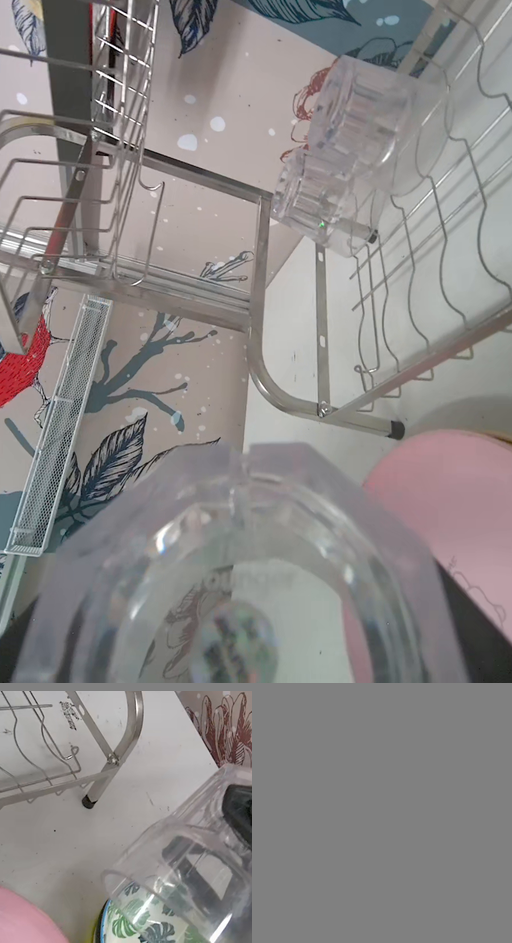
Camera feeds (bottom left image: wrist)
What is the distance between the camera and the spot at pixel 84,764, in inches? Roughly is fine. Format: JSON
=> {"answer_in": 19}
what is distance between the spot at pixel 196,778 and the spot at pixel 246,872
In inches, please. Roughly is fine. Format: JSON
=> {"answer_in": 17}
Determine the additional camera distance of the spot at pixel 238,745 over the spot at pixel 17,936. In inches, please. Roughly is fine. Format: JSON
=> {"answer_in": 17}
Based on this photo, what's the distance between the spot at pixel 166,793 and the spot at pixel 17,936, in inches? Roughly is fine. Format: JSON
=> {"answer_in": 13}
